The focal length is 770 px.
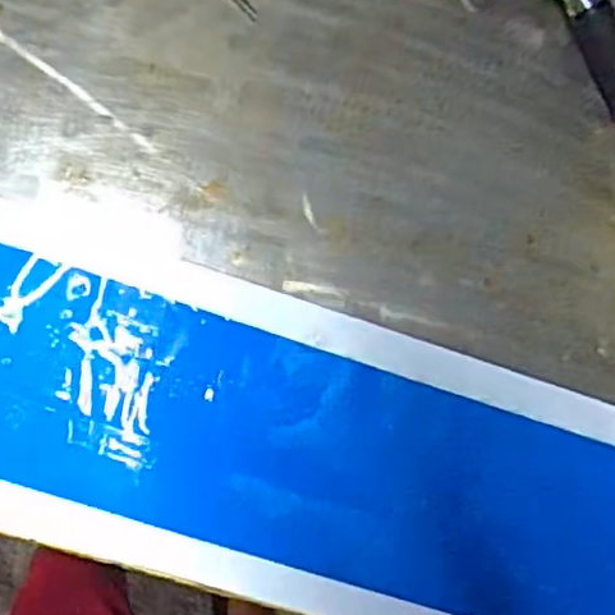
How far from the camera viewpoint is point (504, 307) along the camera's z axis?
1.797 feet

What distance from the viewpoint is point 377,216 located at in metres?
0.54

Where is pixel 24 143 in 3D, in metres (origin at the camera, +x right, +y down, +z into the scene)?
(-0.187, -0.109, 0.496)

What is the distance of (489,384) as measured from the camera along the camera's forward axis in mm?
563

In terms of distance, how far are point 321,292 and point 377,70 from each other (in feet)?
0.52

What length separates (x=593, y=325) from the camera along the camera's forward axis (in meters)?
0.56

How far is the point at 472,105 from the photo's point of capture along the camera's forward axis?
544mm

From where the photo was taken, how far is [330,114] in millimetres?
529

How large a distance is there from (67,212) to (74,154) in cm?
4.0

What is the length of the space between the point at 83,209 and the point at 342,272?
0.594 ft

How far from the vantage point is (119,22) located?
1.662 ft

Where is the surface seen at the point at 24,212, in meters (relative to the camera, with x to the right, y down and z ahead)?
(-0.185, -0.062, 0.492)

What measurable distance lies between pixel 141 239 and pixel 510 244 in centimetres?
25.8

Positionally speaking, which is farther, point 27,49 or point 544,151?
point 544,151

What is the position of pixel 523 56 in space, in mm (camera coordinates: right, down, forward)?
(153, -178, 549)

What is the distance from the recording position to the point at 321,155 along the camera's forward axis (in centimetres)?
53.0

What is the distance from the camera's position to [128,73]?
50.8 centimetres

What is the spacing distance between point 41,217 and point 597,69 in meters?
0.40

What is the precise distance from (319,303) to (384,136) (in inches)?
4.98

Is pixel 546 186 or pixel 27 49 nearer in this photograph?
pixel 27 49
